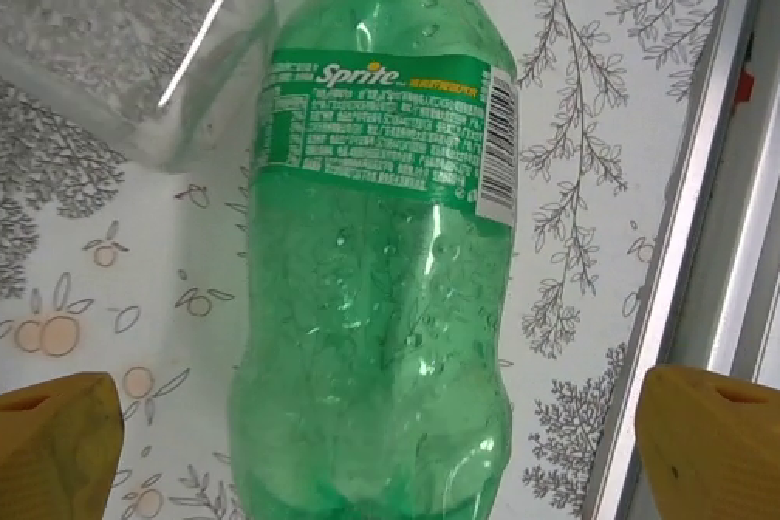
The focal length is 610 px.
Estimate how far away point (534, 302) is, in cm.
18.2
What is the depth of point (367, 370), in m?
0.12
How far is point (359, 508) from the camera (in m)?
0.12
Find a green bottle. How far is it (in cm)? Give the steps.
Position in the image: (370, 417)
Opposite edges: (251, 189), (514, 195)
Apparent span = sqrt((514 - 251)^2 + (195 - 189)^2) = 263 px
Real span: about 5.5 cm
Depth = focal length * real span / apparent span = 610 * 5.5 / 263 = 12.8 cm
